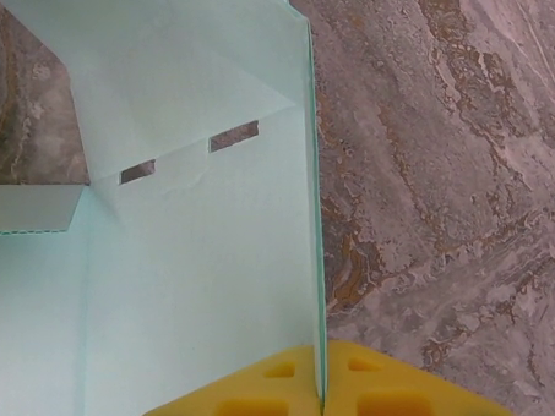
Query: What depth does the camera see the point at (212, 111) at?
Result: It's about 15 cm away.
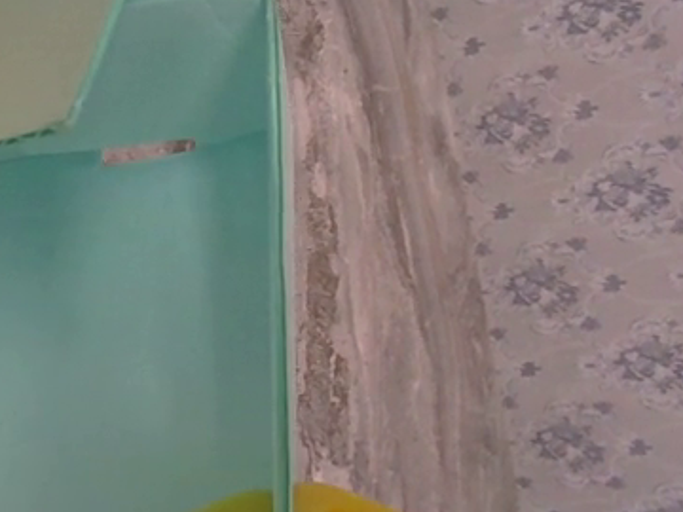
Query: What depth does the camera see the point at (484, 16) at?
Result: It's about 51 cm away.
